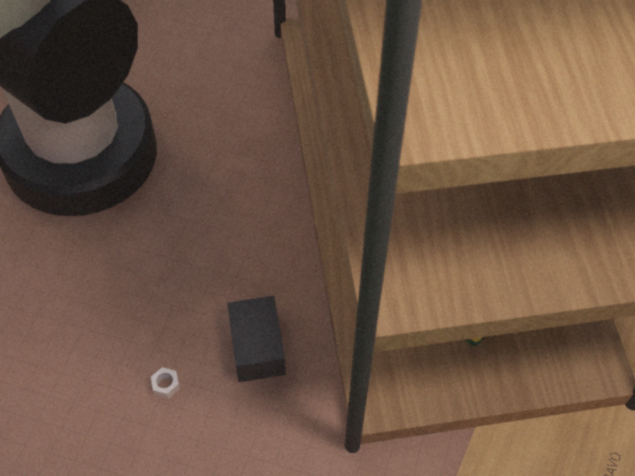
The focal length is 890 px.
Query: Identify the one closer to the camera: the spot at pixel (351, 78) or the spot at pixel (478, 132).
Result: For the spot at pixel (351, 78) versus the spot at pixel (478, 132), closer to the camera is the spot at pixel (478, 132).
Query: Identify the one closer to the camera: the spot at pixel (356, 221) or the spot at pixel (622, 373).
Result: For the spot at pixel (356, 221) versus the spot at pixel (622, 373), closer to the camera is the spot at pixel (356, 221).
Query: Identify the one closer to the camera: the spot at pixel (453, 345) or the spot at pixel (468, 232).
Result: For the spot at pixel (453, 345) versus the spot at pixel (468, 232), closer to the camera is the spot at pixel (468, 232).
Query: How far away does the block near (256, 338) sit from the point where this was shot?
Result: The camera sees the block near (256, 338) at a depth of 22.2 inches.
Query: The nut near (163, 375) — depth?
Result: The nut near (163, 375) has a depth from the camera of 22.5 inches.
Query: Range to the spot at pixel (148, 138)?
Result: Looking through the camera, the spot at pixel (148, 138) is about 25.2 inches away.
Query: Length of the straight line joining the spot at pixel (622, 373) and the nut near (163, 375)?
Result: Between the spot at pixel (622, 373) and the nut near (163, 375), the distance is 11.6 inches.
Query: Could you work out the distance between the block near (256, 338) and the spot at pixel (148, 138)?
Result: The spot at pixel (148, 138) lies at a distance from the block near (256, 338) of about 6.9 inches.
